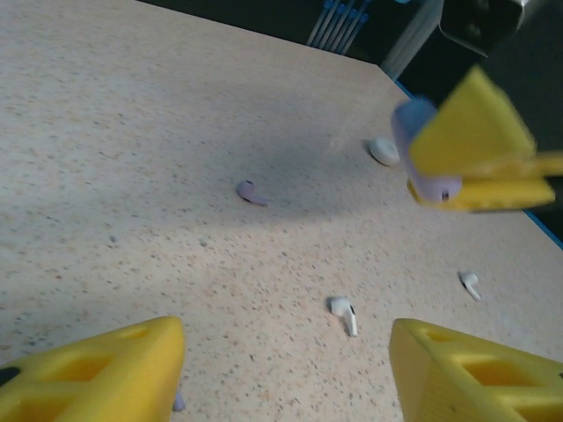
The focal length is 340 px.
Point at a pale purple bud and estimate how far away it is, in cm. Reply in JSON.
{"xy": [251, 191], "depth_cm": 32.2}
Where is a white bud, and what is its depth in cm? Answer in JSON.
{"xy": [345, 316], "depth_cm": 27.7}
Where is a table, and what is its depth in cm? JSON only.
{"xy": [133, 133], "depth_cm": 31.3}
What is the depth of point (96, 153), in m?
0.28
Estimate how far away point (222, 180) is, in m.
0.33
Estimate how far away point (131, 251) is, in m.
0.24
